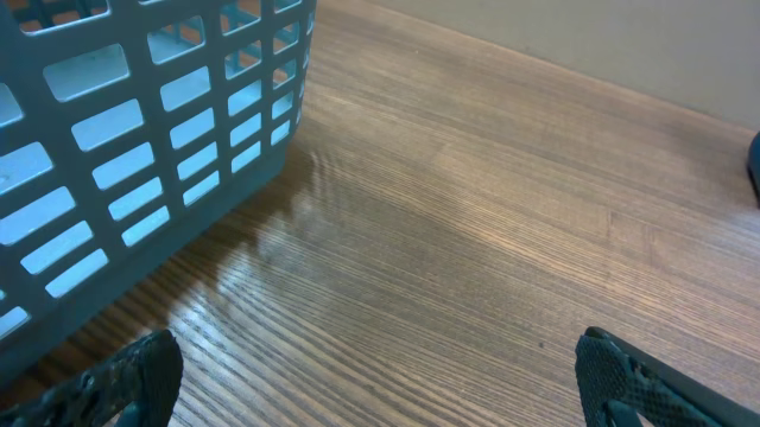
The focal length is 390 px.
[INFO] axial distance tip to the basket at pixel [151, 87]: 3.5 inches.
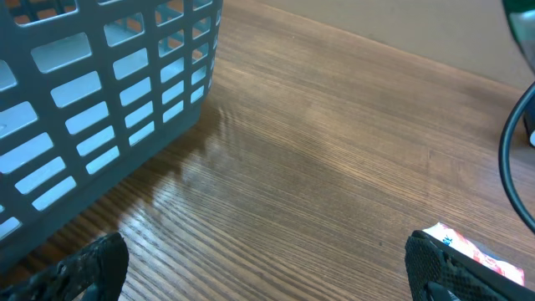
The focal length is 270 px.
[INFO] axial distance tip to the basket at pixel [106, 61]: 3.5 inches.
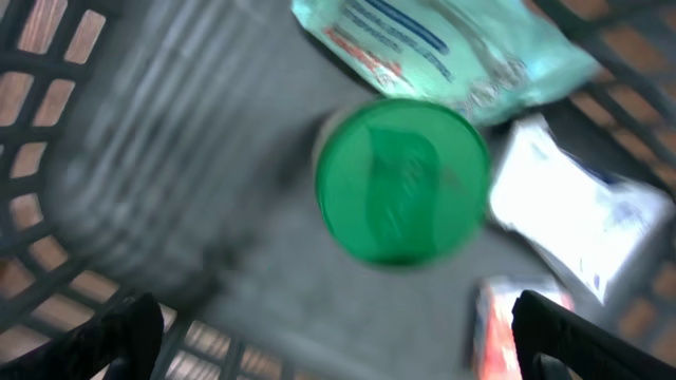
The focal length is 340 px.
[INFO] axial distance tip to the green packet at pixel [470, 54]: 3.7 inches.
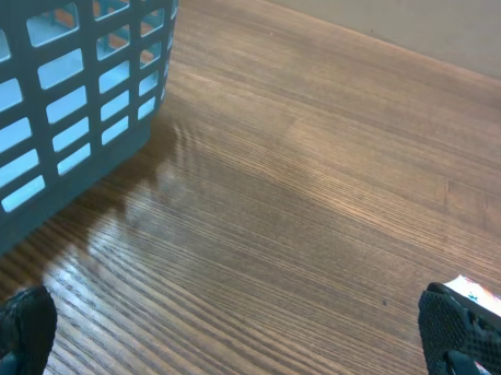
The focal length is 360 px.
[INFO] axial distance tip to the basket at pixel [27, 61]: 3.5 inches.
